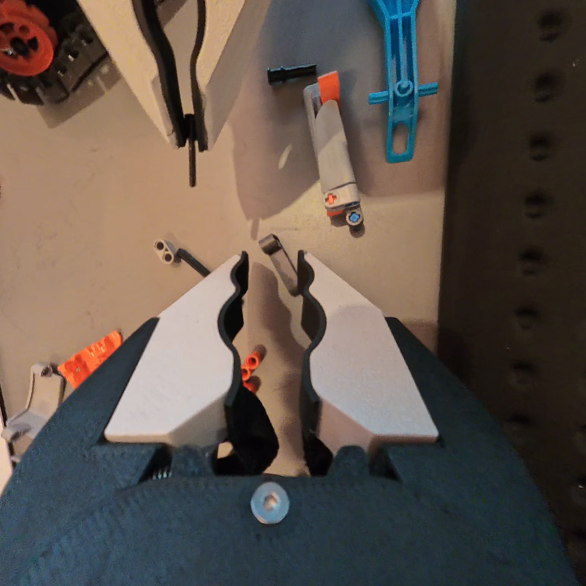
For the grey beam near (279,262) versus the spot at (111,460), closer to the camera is the spot at (111,460).
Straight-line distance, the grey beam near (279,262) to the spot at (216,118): 8.0 cm.
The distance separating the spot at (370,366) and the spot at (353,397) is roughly 1.1 cm.
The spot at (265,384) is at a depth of 17.1 cm.
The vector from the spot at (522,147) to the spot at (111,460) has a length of 16.4 cm.
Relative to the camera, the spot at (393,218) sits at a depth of 15.3 cm.
